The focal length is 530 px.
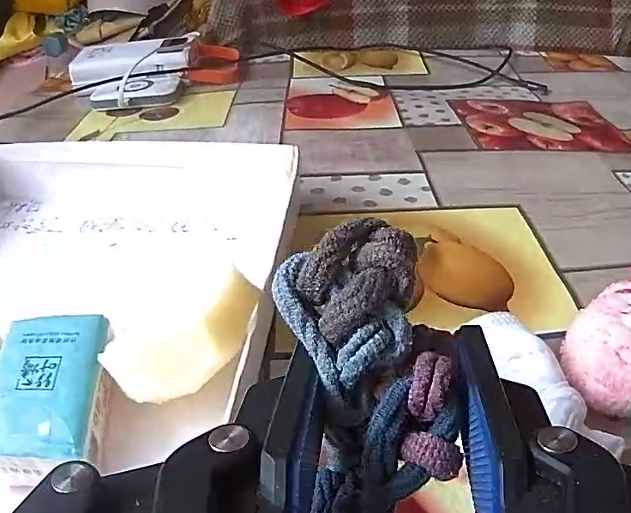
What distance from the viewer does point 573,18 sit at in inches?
25.81

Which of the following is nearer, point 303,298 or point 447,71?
point 303,298

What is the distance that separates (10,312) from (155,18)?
2.199 ft

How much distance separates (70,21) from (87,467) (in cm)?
92.1

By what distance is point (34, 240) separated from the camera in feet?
1.013

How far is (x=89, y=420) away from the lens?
0.173 metres

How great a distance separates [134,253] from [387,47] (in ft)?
1.458

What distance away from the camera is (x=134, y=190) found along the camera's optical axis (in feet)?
1.124

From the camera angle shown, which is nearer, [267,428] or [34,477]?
[267,428]

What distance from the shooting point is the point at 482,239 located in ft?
0.998

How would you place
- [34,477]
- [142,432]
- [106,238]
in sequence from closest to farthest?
[34,477], [142,432], [106,238]

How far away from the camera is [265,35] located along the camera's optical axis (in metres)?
0.735

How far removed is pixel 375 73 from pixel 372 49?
8.6 cm

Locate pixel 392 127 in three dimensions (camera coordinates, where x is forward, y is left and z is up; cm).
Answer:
(44.1, -6.5, 11.1)

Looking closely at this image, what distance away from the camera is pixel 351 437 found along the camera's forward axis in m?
0.095

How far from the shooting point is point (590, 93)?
1.683 ft

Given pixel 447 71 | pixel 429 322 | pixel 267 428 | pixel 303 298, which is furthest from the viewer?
pixel 447 71

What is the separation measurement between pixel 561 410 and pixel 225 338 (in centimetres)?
11.7

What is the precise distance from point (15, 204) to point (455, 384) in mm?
359

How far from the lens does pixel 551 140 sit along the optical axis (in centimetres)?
41.5

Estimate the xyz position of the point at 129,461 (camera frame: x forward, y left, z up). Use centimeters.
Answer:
(18.4, 7.3, -7.9)

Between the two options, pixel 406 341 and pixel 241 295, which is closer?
pixel 406 341

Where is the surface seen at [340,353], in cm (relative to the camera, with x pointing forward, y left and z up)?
(9.7, -0.4, -1.8)
